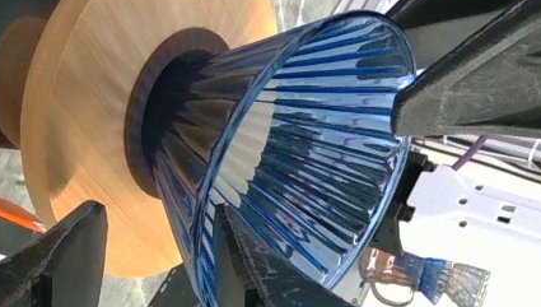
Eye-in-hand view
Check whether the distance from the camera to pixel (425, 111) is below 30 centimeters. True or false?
True.

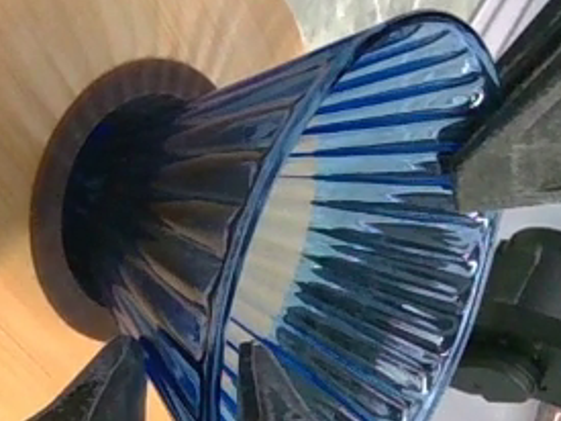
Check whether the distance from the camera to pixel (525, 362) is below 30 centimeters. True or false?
False.

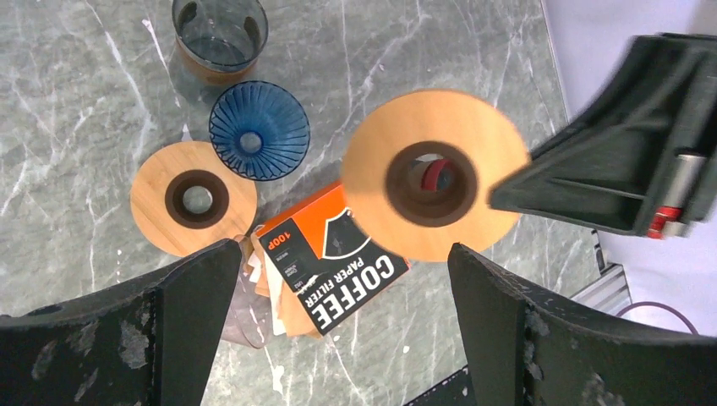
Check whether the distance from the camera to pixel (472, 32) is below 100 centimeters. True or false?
True.

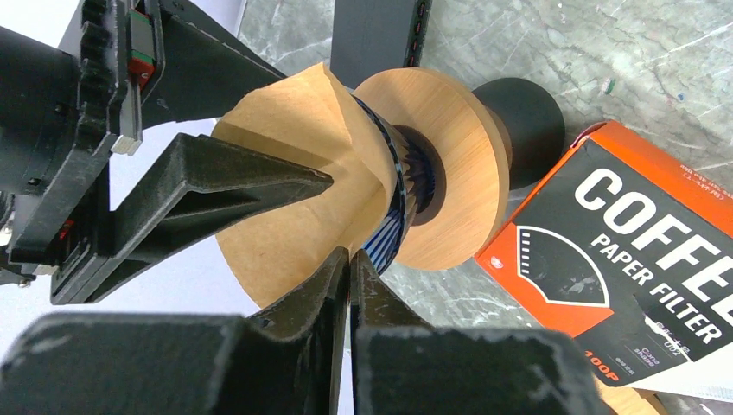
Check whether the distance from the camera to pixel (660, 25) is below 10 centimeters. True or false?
False.

